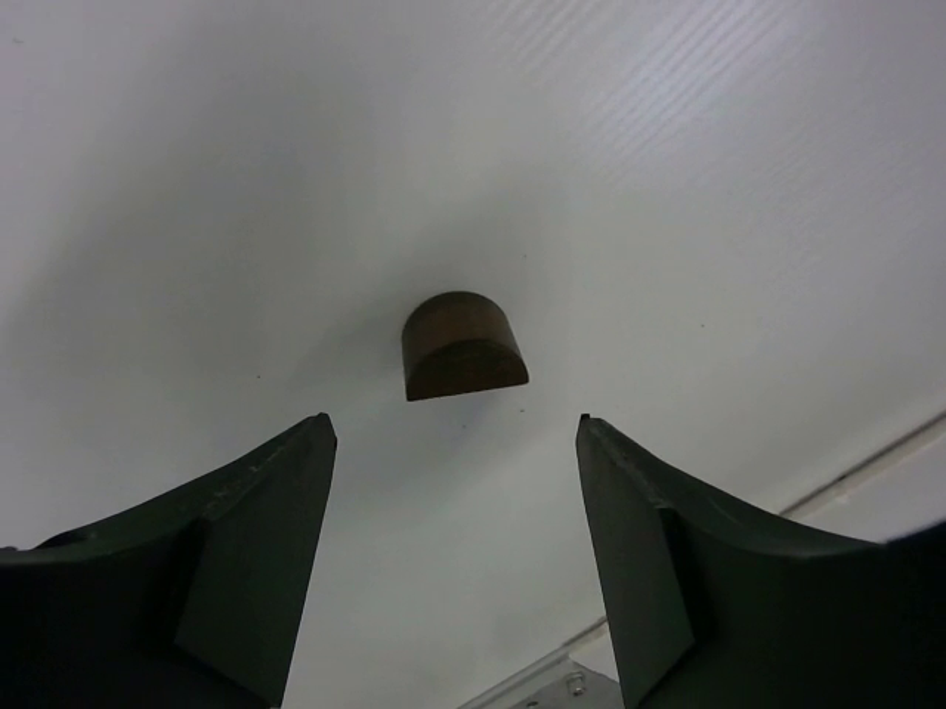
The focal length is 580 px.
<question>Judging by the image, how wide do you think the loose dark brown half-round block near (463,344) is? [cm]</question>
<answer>3</answer>
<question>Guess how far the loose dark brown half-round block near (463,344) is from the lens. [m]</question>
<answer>0.16</answer>
